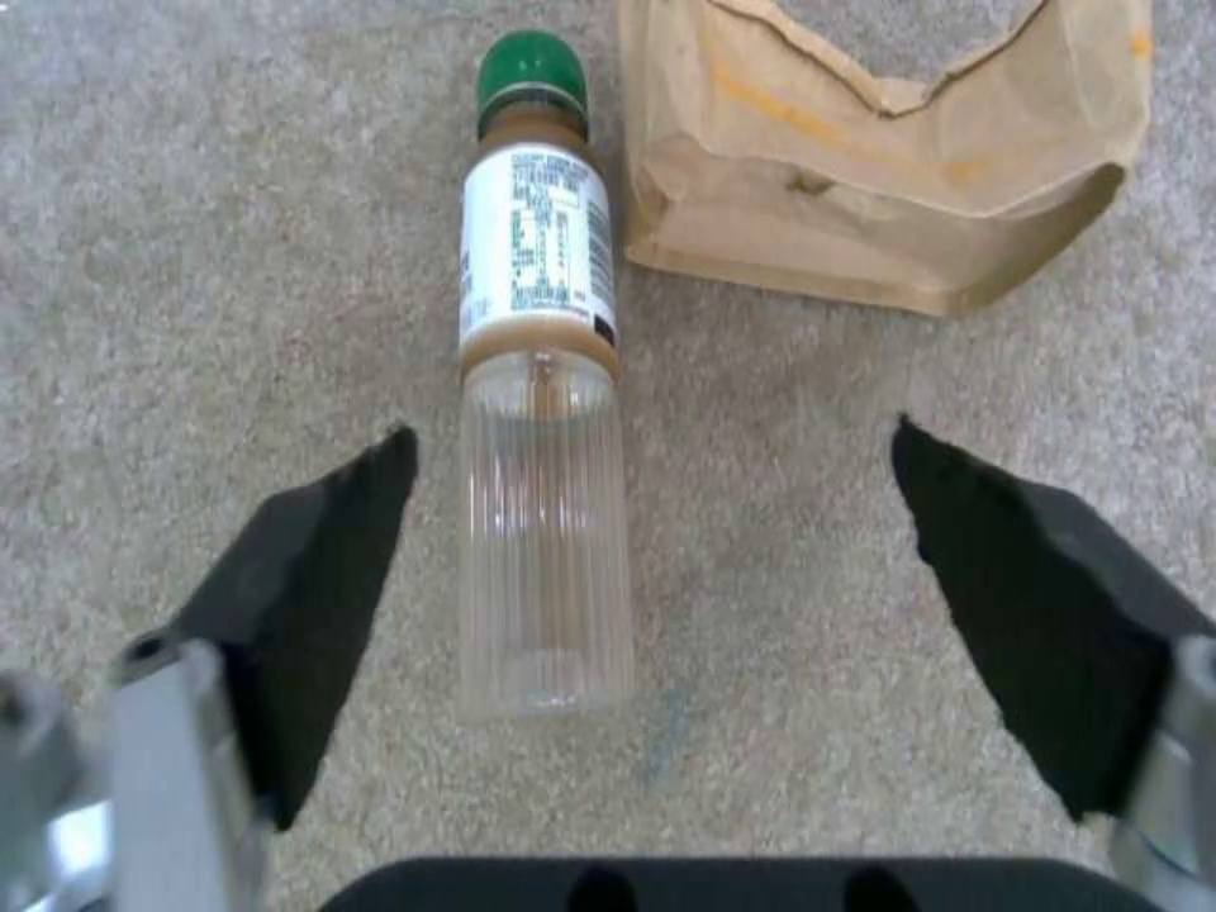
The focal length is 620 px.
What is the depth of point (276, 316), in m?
0.229
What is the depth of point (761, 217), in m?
0.201
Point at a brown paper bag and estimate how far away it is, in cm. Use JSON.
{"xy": [874, 165], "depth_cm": 19.1}
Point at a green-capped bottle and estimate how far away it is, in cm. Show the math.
Pixel: (542, 418)
Edge pixels: (460, 374), (619, 370)
Apparent size = √((619 - 460)² + (374 - 370)²) = 159 px
Real size ≈ 4.9 cm
Distance = focal length × real size / apparent size = 620 × 4.9 / 159 = 19.1 cm
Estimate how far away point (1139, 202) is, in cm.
25.7
